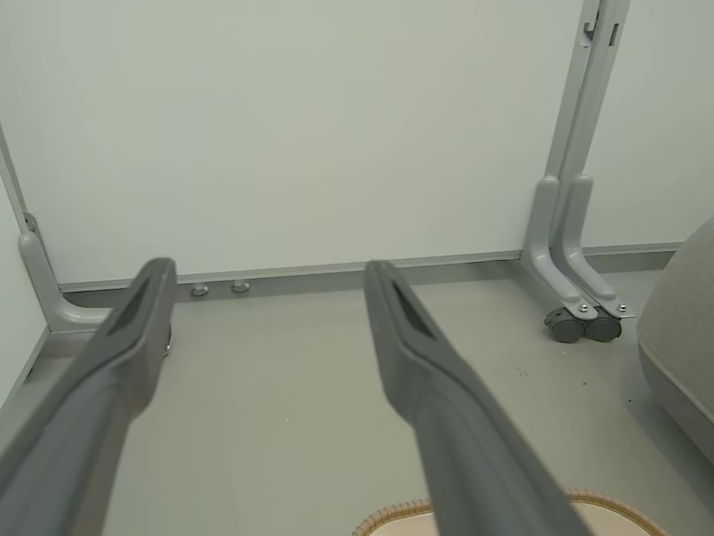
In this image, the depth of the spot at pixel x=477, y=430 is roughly 7.3 cm.
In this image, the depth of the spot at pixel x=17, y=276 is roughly 62.9 cm.
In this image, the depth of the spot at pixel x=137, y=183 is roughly 76.2 cm.
